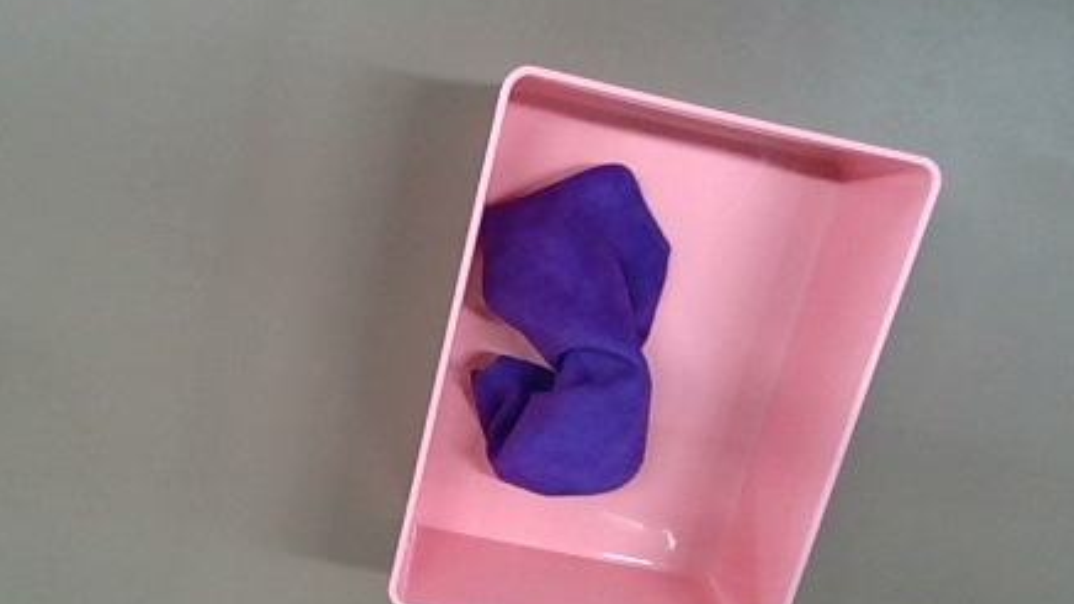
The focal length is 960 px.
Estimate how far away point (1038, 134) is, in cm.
59.3
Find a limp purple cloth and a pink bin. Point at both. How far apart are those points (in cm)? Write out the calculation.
Limp purple cloth: pixel (577, 250), depth: about 55.9 cm
Pink bin: pixel (796, 225), depth: about 60.9 cm
Offset across the image: about 15.0 cm
Depth offset = 60.9 - 55.9 = 5.0 cm
Distance = sqrt(offset across the image^2 + depth offset^2) = sqrt(15.0^2 + 5.0^2) = 15.8 cm
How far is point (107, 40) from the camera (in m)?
0.577
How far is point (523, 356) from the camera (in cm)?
62.9
